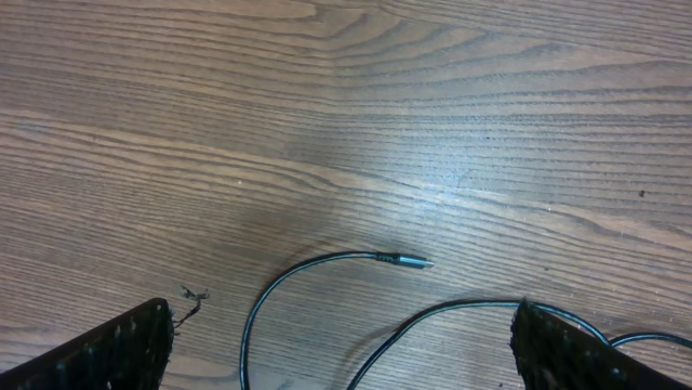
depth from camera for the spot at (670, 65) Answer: approx. 257 mm
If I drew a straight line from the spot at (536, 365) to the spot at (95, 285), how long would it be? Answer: approx. 309 mm
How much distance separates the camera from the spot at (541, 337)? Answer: approx. 82 mm
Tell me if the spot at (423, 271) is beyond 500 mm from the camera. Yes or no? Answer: no
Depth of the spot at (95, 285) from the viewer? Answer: approx. 273 mm
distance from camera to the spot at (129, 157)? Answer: approx. 274 mm
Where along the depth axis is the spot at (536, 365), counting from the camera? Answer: approx. 84 mm
